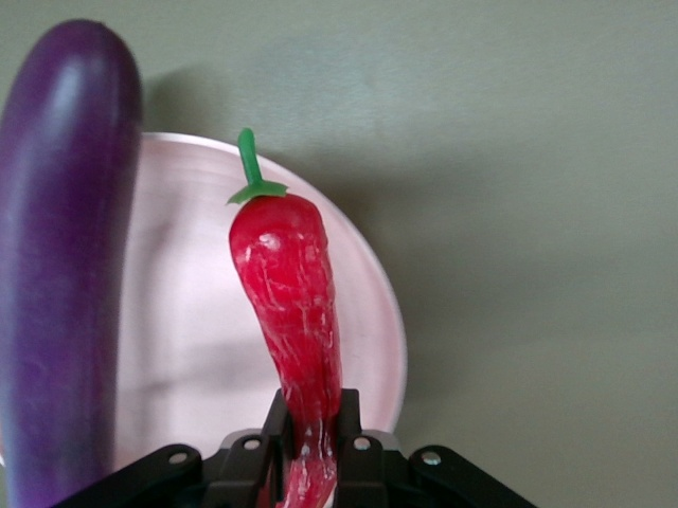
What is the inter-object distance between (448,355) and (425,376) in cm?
1.5

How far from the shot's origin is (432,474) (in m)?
0.103

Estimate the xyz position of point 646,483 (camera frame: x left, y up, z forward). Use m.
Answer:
(-0.160, -0.118, 0.215)

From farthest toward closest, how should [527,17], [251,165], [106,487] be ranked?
[527,17] > [251,165] > [106,487]

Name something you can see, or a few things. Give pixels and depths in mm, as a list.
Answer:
- red chili pepper (288, 296): 117 mm
- purple eggplant (64, 265): 129 mm
- pink plate (191, 348): 186 mm

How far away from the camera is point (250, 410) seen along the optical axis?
19.3 cm

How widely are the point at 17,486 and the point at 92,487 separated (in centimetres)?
7.6

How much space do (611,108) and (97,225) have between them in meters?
0.202

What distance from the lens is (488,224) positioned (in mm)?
181

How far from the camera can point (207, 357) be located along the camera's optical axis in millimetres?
187

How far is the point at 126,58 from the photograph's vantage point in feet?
0.402

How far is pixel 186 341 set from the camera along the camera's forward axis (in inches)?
7.28

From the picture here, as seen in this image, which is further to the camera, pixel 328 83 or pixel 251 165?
pixel 328 83

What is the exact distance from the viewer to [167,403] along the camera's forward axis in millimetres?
192

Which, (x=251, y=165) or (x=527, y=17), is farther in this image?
(x=527, y=17)

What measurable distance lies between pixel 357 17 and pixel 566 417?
0.210 m

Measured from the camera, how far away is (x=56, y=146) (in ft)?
0.380

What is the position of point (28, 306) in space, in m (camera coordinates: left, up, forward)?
(0.099, -0.015, 0.128)
